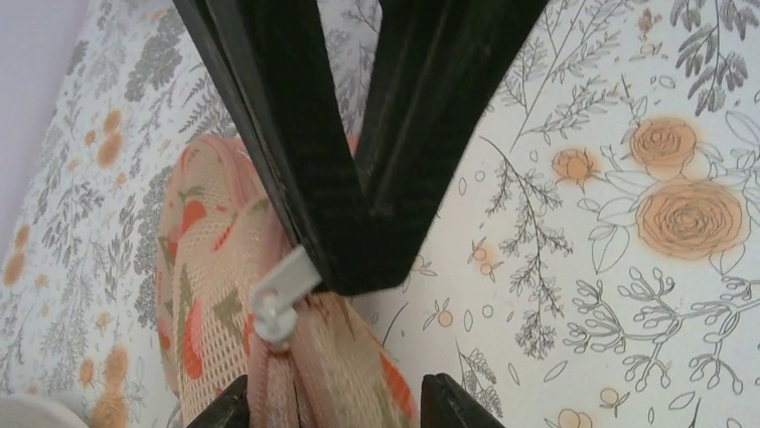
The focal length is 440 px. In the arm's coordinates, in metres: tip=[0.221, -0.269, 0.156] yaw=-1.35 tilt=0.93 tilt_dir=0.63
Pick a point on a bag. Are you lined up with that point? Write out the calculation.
Bag: pixel (334, 423)
Going straight down, the gripper lands at: (343, 398)
Offset right in the image ≈ 0.005 m, after correcting for the viewing angle (in raw pixels, the point is left of the landing spot)
Offset up in the image ≈ -0.005 m
Image right, in the arm's axes = (cos(yaw), sin(yaw)) = (cos(-1.35), sin(-1.35)) = (0.219, -0.976)
Image up, in the arm's axes = (-sin(yaw), cos(yaw)) = (0.976, 0.219)
Move = offset right * image right + offset up * image up = 0.005 * (0.219, -0.976) + (-0.005) * (0.976, 0.219) = (-0.004, -0.006) m
New position = tip + move = (0.221, -0.269) + (-0.004, -0.006) = (0.217, -0.275) m
Length of the move = sqrt((-0.004)^2 + (-0.006)^2) = 0.007 m
Lined up (within 0.02 m)? 0.007 < 0.02, so yes
